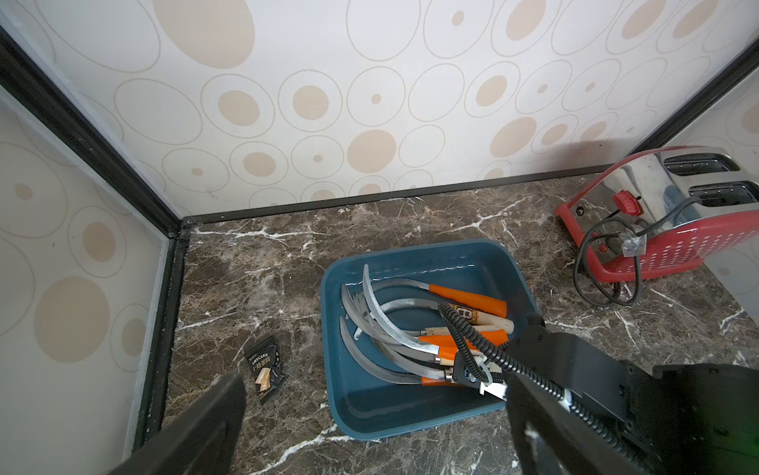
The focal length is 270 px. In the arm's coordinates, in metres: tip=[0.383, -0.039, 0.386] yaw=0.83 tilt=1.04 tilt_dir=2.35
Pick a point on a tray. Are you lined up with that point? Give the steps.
Tray: at (369, 405)
Spot straight below the gripper: (359, 410)
Offset right in the image ≈ 0.015 m
Offset up in the image ≈ 0.006 m
Image right, in the arm's axes = (cos(yaw), sin(yaw)) = (cos(0.83), sin(0.83)) = (0.675, 0.738)
Image up, in the arm's axes = (-sin(yaw), cos(yaw)) = (-0.738, 0.675)
Move = offset right × image right + offset up × image up = 0.015 × (0.675, 0.738) + 0.006 × (-0.738, 0.675) = (0.006, 0.015) m
Target = tip + move = (0.383, -0.039) + (0.006, 0.015) = (0.389, -0.024) m
Length of the move = √(0.006² + 0.015²) = 0.016 m
Lined up (within 0.02 m)? 0.016 < 0.02, so yes
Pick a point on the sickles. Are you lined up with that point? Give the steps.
Sickles: at (464, 296)
Spot straight below the gripper: (359, 410)
Offset right in the image ≈ 0.192 m
Offset up in the image ≈ 0.169 m
Image right, in the arm's axes = (cos(yaw), sin(yaw)) = (cos(0.83), sin(0.83)) = (0.675, 0.738)
Image up, in the arm's axes = (-sin(yaw), cos(yaw)) = (-0.738, 0.675)
Move = offset right × image right + offset up × image up = 0.192 × (0.675, 0.738) + 0.169 × (-0.738, 0.675) = (0.005, 0.256) m
Target = tip + move = (0.383, -0.039) + (0.005, 0.256) = (0.388, 0.217) m
Length of the move = √(0.005² + 0.256²) = 0.256 m
Lined up (within 0.02 m)? 0.256 ≥ 0.02, so no
